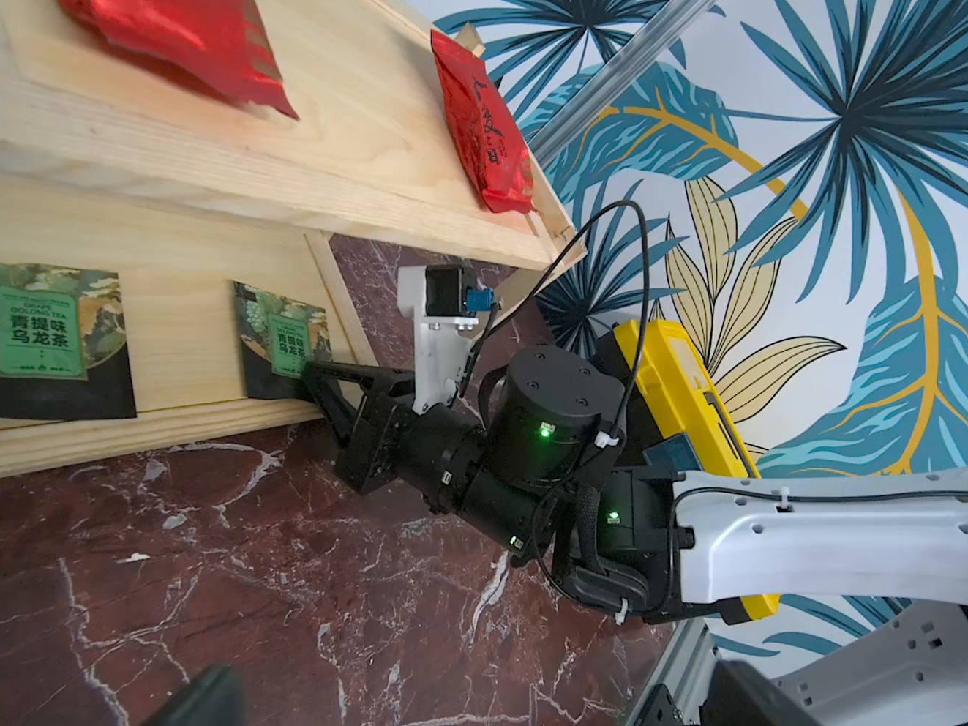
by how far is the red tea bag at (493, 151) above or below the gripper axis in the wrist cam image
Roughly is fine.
Up 3 inches
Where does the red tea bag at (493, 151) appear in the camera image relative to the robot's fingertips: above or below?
Above
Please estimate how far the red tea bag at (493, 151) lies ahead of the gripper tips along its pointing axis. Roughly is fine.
Roughly 9 inches
